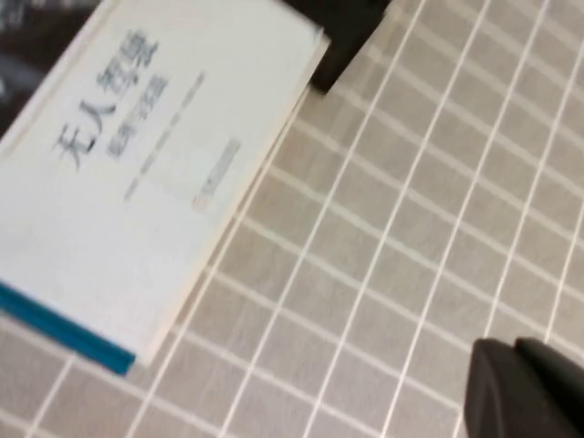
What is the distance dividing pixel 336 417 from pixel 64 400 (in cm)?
16.5

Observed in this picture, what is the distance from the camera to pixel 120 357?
262 mm

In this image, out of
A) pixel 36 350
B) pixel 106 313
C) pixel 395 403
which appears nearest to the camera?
pixel 106 313

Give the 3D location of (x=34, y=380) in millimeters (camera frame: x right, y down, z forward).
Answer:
(-143, 84, 312)

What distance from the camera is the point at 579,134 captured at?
471 millimetres

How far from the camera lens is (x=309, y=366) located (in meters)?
0.361

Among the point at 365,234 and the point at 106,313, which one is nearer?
the point at 106,313

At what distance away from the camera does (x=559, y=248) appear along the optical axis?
1.451ft

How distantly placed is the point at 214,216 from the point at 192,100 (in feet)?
0.203

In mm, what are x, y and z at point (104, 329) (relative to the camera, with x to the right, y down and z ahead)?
(-85, 45, 255)

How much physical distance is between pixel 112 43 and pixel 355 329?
23.0cm

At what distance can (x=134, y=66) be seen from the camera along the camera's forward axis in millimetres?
281

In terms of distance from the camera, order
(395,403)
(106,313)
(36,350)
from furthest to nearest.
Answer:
(395,403), (36,350), (106,313)

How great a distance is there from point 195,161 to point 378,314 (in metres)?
0.176

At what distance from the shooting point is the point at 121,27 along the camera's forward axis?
0.282 metres

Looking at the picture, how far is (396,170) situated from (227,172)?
16.9 cm

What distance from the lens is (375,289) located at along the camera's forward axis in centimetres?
38.7

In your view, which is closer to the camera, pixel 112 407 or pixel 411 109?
pixel 112 407

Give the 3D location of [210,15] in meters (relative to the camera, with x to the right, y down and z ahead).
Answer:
(-0.043, -0.115, 0.297)

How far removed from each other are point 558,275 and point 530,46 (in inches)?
7.61

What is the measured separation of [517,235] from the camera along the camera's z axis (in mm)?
433

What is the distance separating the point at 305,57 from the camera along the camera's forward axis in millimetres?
310
